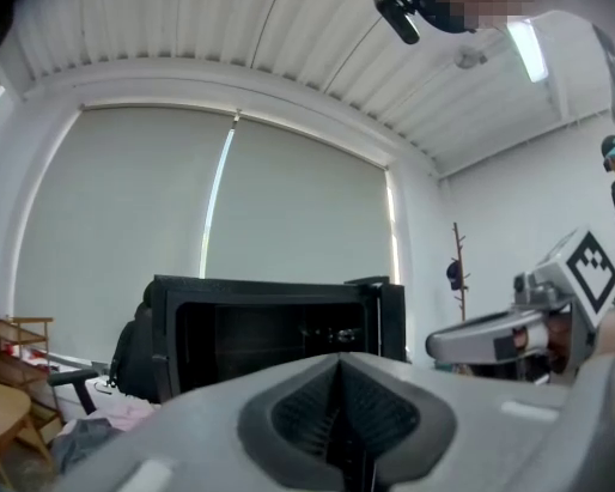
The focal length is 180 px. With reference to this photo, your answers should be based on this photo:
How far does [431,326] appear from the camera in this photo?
5.093ft

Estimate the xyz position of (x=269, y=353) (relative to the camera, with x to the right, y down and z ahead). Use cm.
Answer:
(-12.3, 32.6, 49.4)

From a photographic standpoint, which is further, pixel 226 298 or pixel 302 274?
pixel 302 274

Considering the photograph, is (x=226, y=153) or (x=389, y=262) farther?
(x=389, y=262)

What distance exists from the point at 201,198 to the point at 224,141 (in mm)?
531

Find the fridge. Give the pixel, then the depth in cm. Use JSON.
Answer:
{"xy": [266, 332], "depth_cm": 51.7}

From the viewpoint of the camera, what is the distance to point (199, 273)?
1.088 metres

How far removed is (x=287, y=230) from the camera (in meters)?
1.383

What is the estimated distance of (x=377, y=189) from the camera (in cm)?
188.8

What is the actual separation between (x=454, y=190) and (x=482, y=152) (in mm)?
661

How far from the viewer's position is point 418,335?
1.446 metres

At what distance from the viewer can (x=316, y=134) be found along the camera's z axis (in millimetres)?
1667

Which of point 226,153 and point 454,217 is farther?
point 454,217

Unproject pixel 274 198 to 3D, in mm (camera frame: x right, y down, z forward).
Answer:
(-258, -374, 1403)

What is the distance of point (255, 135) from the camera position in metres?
1.461

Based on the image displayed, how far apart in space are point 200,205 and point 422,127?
2379 millimetres

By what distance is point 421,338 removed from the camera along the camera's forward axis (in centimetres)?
145.9

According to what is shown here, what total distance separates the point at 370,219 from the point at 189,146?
170.5 cm
